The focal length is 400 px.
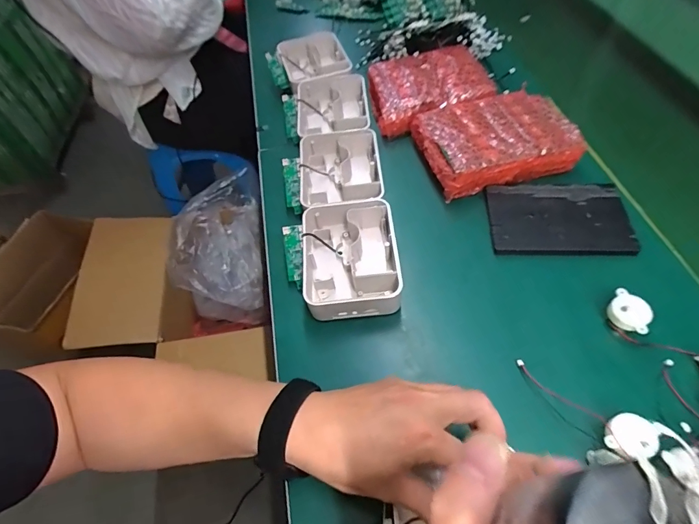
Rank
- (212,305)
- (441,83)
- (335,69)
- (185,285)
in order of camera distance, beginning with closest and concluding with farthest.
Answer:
(441,83)
(335,69)
(185,285)
(212,305)

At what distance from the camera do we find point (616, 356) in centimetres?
38.1

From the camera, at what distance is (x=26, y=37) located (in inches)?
56.35

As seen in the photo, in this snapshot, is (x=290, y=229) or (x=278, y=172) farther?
(x=278, y=172)

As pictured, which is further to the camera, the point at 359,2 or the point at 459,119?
the point at 359,2

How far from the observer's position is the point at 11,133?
1.352 m

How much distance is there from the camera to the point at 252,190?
97.9 cm

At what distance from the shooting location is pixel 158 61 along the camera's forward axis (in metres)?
0.821

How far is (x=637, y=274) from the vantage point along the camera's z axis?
0.420 m

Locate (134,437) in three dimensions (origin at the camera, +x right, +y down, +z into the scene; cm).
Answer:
(-16.2, 13.2, 30.5)

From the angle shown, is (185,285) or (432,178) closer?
(432,178)

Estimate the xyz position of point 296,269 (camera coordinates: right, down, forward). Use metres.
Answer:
(-0.058, 0.008, 0.446)

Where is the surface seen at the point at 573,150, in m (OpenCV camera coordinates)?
(0.270, -0.135, 0.489)

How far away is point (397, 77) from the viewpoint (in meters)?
0.576

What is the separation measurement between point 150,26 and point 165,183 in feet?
2.444

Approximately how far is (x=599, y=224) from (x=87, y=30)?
0.933 metres

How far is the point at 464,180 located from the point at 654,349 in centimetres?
25.2

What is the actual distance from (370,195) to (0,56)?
5.247 ft

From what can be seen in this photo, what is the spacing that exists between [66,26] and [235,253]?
0.553 meters

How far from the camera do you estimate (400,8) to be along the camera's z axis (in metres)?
0.751

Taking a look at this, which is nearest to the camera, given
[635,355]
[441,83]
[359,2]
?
[635,355]

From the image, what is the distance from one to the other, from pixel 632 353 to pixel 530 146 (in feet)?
0.810

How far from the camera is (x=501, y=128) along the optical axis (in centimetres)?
50.0
